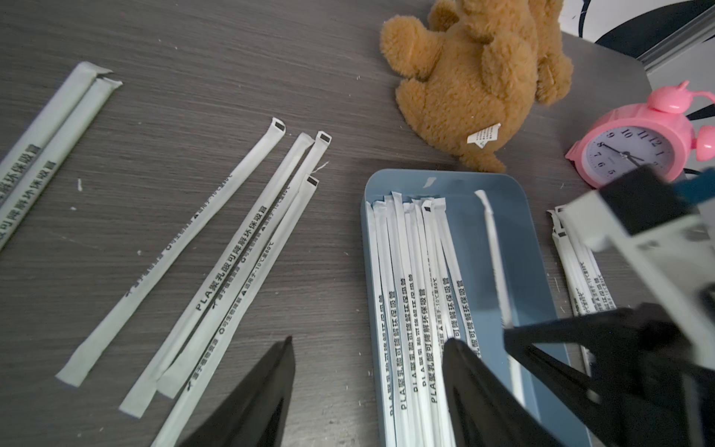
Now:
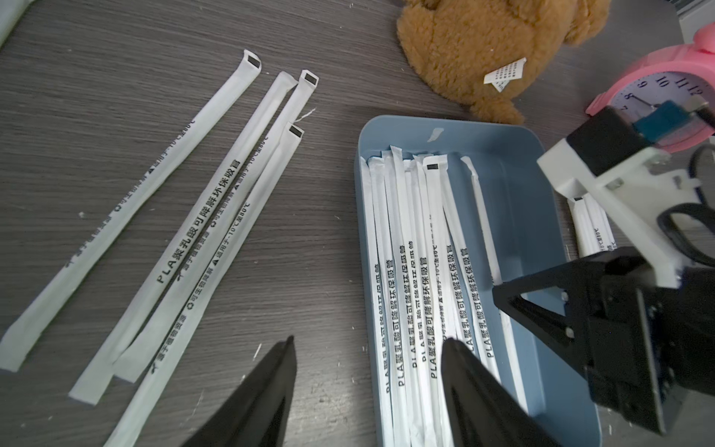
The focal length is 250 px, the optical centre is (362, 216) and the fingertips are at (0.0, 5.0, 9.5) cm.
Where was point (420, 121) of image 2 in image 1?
[416, 172]
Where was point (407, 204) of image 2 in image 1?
[407, 241]
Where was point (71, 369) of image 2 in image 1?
[122, 385]
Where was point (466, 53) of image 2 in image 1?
[452, 118]
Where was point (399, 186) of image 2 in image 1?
[400, 226]
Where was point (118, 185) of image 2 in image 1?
[168, 228]
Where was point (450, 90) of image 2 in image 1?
[441, 145]
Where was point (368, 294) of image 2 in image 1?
[373, 322]
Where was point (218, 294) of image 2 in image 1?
[244, 320]
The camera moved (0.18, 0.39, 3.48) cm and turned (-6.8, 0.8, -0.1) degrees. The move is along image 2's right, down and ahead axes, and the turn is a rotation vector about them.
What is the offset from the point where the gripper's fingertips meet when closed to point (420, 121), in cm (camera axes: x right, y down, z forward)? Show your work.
In image 1: (416, 172)
Lens distortion: small, but non-square pixels can throw off triangulation
Depth by eye ≈ 20.0 cm
Right of the camera ≈ 4.6 cm
Down from the camera ≈ -7.1 cm
Offset = (right, down, depth) - fingertips = (4.6, -7.1, 20.0) - (0.0, 5.0, 9.5) = (4.6, -12.1, 10.5) cm
Between the fingers? no
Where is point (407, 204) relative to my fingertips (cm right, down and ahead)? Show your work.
In image 1: (407, 241)
Lens distortion: small
Corrected for the turn = (407, 241) rotated by (6.8, -0.8, 0.1) degrees = (403, 211)
Shift in y = 211 - 204 = 7 px, too small to triangulate
Depth by eye ≈ 22.1 cm
Right of the camera = (x - centre x) × depth / focal length = (407 - 362) × 22.1 / 250 = 4.0 cm
Down from the camera = (y - centre y) × depth / focal length = (204 - 216) × 22.1 / 250 = -1.1 cm
Offset = (right, down, depth) - fingertips = (4.0, -1.1, 22.1) - (0.0, 5.0, 9.5) = (4.0, -6.1, 12.6) cm
Between the fingers? no
